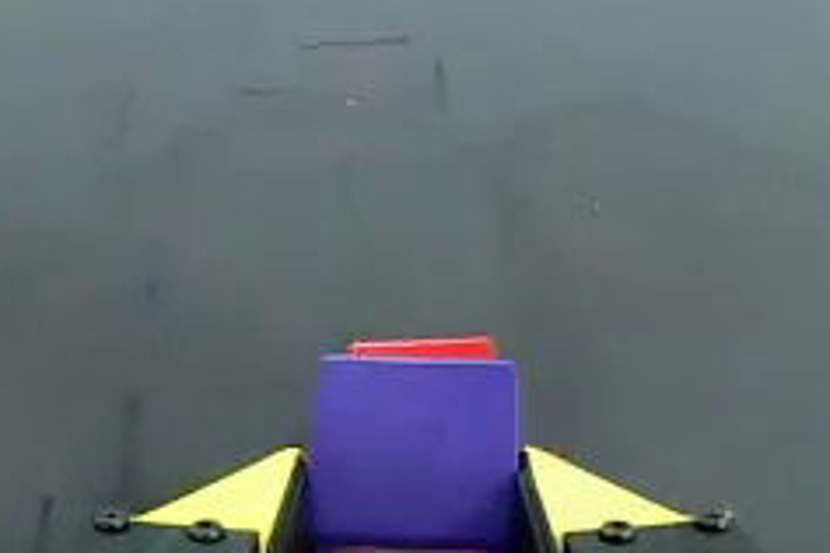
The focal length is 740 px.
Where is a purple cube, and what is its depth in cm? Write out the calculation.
Pixel: (418, 446)
Edges: (310, 452), (520, 457)
Span in the image = √((520 − 310)² + (457 − 452)²) = 210 px
True span ≈ 3.0 cm
Depth = focal length × true span ÷ span in the image = 740 × 3.0 ÷ 210 = 10.6 cm
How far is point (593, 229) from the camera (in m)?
0.32
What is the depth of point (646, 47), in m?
0.39
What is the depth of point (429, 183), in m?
0.33
